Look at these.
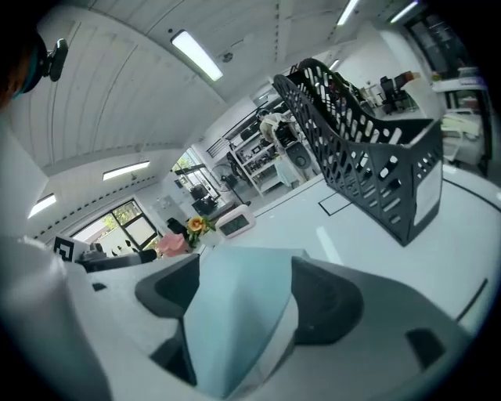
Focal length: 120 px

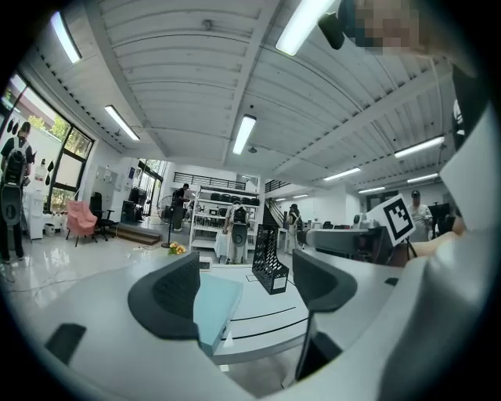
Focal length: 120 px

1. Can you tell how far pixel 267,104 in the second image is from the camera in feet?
~5.3 feet
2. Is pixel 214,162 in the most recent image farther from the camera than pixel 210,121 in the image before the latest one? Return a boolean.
true
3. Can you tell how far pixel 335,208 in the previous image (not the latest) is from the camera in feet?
~0.7 feet
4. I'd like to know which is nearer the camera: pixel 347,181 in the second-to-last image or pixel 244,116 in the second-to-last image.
pixel 347,181 in the second-to-last image
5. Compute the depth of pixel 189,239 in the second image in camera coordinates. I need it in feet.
~12.0 feet
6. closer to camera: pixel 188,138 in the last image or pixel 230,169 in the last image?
pixel 188,138 in the last image
